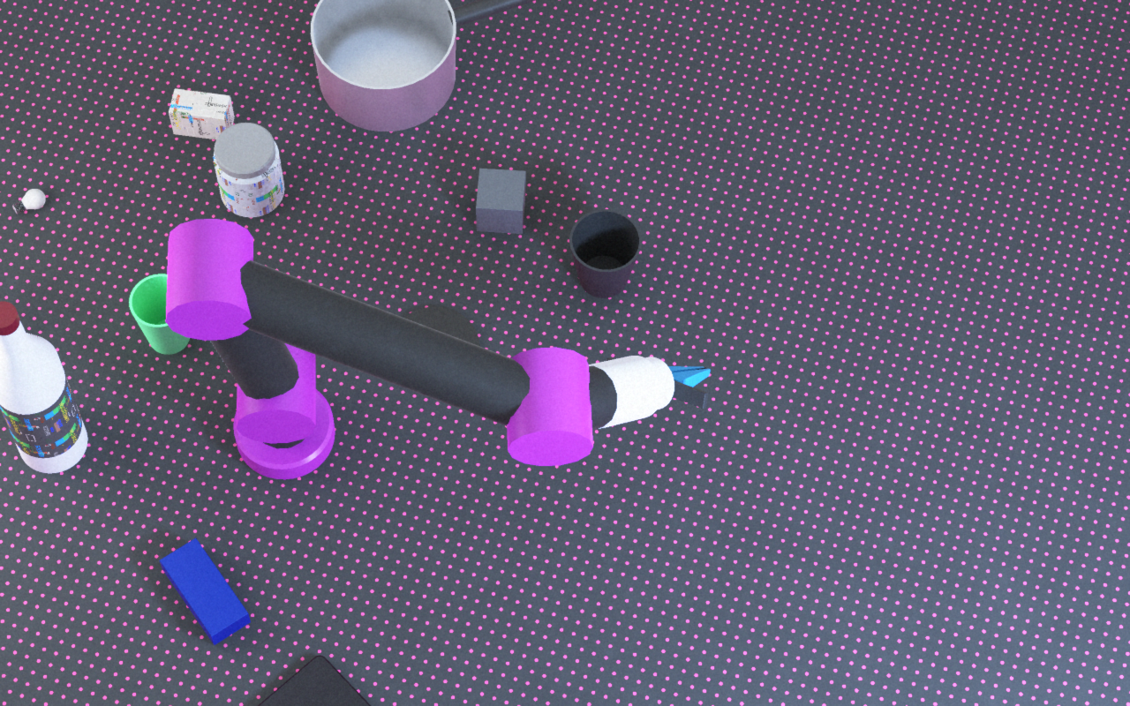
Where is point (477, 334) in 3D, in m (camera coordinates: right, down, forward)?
(-0.100, -0.022, 2.763)

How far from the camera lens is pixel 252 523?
2656mm

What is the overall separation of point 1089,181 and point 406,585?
37.21 inches

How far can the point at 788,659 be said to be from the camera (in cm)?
259.5

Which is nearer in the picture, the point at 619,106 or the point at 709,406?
the point at 709,406

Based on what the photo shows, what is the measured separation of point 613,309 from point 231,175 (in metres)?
0.460

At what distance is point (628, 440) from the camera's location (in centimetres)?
270.9

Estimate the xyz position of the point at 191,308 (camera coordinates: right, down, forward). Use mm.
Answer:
(-359, -43, 2337)

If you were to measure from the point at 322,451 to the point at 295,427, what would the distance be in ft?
0.296

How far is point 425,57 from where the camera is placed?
2933 mm

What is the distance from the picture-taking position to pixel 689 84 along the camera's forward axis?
292.6 cm

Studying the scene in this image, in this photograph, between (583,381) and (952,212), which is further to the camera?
(952,212)

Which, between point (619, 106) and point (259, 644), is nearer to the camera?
point (259, 644)

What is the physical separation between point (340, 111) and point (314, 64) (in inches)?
3.31

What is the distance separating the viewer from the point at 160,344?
272.0 centimetres

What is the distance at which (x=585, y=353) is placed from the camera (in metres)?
2.758

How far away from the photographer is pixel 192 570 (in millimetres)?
2601
